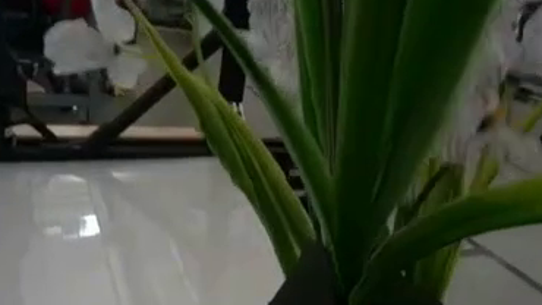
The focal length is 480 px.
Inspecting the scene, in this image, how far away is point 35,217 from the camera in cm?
58.7

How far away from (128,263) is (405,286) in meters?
0.488

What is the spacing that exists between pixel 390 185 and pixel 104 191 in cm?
64.3

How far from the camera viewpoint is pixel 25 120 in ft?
2.466

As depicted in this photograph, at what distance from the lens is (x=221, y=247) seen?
583 mm

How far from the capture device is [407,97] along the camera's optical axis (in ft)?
0.277

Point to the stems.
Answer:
(344,141)

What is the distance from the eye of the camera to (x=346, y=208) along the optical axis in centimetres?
9.2

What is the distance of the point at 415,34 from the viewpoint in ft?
0.268

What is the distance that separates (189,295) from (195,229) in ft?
0.455

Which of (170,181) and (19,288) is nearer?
(19,288)

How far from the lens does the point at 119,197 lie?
669 millimetres

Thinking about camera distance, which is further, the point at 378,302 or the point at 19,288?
the point at 19,288

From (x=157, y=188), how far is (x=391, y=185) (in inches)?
25.72

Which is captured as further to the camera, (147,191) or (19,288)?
(147,191)

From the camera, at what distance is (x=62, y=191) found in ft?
2.161

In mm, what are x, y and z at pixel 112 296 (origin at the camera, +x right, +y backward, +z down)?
(-155, -466, 142)

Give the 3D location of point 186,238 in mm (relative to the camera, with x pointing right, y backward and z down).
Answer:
(-104, -591, 107)
